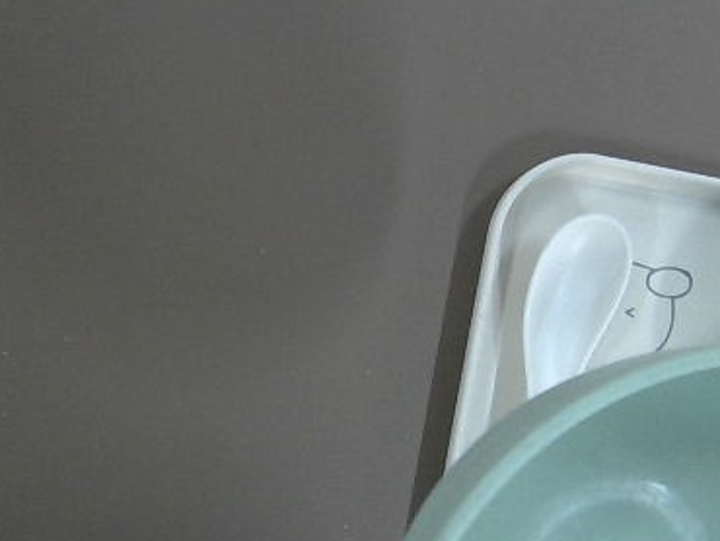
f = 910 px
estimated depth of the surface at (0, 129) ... 29.8 centimetres
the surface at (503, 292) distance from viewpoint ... 34.1 centimetres
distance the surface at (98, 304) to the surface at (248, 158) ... 7.3 centimetres
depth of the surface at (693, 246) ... 35.8 centimetres
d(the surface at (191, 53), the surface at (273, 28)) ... 3.0 centimetres
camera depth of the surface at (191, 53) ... 31.0 centimetres
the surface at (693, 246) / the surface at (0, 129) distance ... 25.9 centimetres
